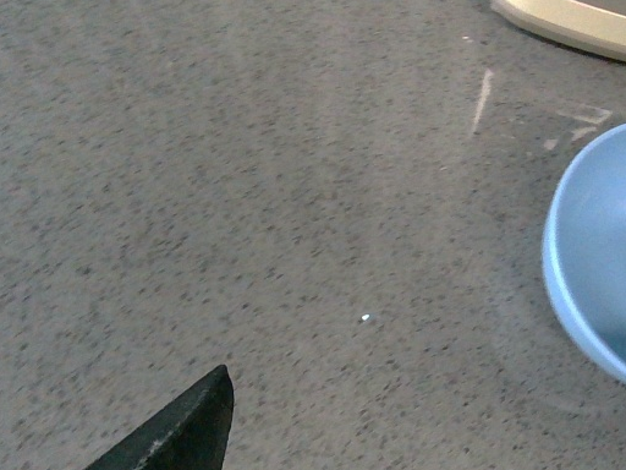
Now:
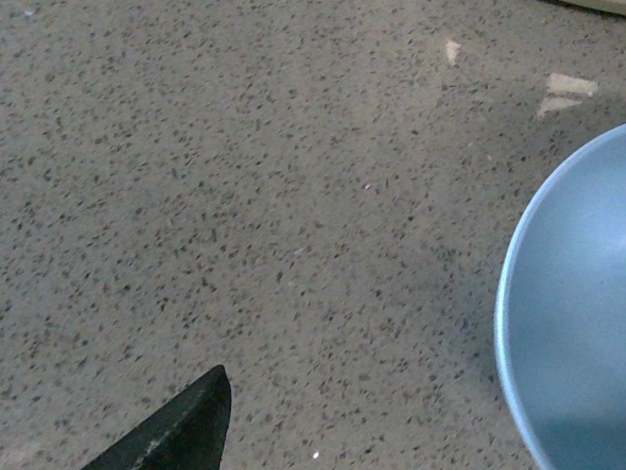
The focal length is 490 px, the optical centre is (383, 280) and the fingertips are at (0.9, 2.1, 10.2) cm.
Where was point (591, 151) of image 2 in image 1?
[603, 140]
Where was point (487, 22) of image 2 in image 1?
[527, 61]
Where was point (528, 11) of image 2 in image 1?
[556, 56]
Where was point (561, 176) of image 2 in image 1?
[583, 159]
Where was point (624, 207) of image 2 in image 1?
[624, 183]
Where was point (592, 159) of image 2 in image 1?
[604, 147]
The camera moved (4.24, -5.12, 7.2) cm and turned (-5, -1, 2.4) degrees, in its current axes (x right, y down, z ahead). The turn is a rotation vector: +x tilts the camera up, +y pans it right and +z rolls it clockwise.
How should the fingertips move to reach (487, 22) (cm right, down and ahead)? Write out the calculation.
Match in image 1: (527, 61)
Lens distortion: small
With the camera's turn undone = (527, 61) rotated by (5, 1, -2.4) degrees = (532, 0)
Shift in x = 532 - 487 = 45 px
Pixels from centre = 532 - 383 = 149 px
Depth = (focal length * move right - pixels from centre * move ahead) / shift = (490 * 4.24 - 149 * 7.2) / 45 = (2077.6 - 1072.8) / 45 = 1004.8 / 45 = 22.3 cm
Right of the camera = (x - centre x) * depth / focal length = (487 - 383) * 22.3 / 490 = 4.7 cm
Down from the camera = (y - centre y) * depth / focal length = (22 - 280) * 22.3 / 490 = -11.7 cm
Offset = (right, down, depth) - fingertips = (4.7, -11.7, 22.3) - (0.9, 2.1, 10.2) = (3.8, -13.8, 12.1) cm
If I closed now, would that point be between the fingertips? no
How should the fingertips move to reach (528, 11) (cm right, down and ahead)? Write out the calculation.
Match in image 1: (556, 56)
Lens distortion: small
With the camera's turn undone = (556, 56) rotated by (5, 1, -2.4) degrees = (563, -7)
Shift in x = 563 - 528 = 35 px
Pixels from centre = 563 - 383 = 180 px
Depth = (focal length * move right - pixels from centre * move ahead) / shift = (490 * 4.24 - 180 * 7.2) / 35 = (2077.6 - 1296) / 35 = 781.6 / 35 = 22.3 cm
Right of the camera ~ 6.7 cm
Down from the camera ~ -12.4 cm
Offset = (right, down, depth) - fingertips = (6.7, -12.4, 22.3) - (0.9, 2.1, 10.2) = (5.8, -14.5, 12.1) cm
If I closed now, would that point be between the fingertips? no
